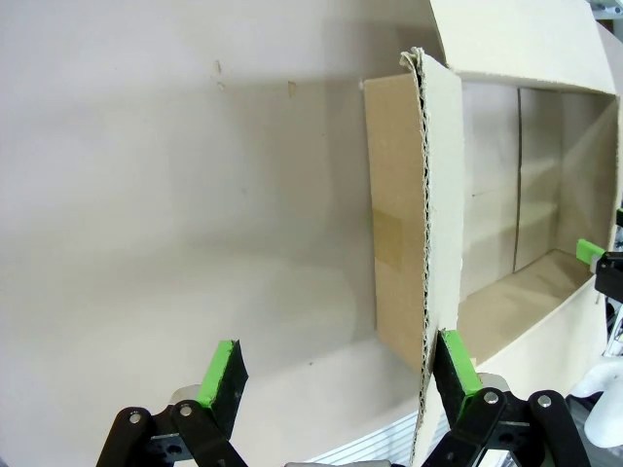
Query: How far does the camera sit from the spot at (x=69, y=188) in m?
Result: 0.203 m
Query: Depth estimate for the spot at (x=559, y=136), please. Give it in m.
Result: 0.406 m
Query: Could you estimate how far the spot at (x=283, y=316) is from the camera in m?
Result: 0.304 m
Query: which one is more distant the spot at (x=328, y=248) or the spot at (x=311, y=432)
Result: the spot at (x=311, y=432)
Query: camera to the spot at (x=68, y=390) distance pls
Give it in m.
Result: 0.237 m
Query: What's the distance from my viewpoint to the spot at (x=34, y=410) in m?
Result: 0.225 m
